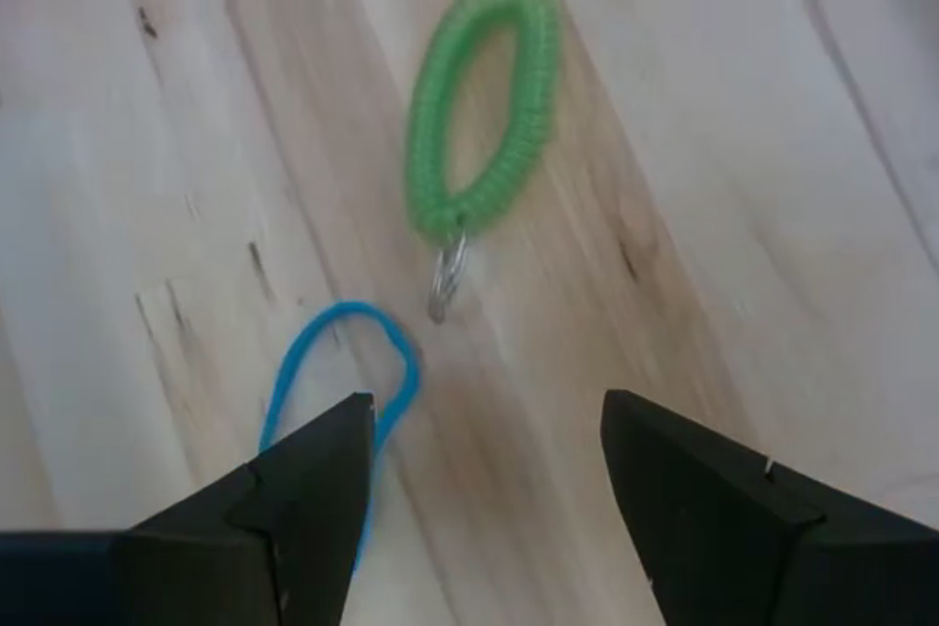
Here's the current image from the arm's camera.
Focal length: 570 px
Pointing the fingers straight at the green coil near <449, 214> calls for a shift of 0.9 centimetres to the left and 3.3 centimetres up.
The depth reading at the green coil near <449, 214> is 13.2 centimetres.
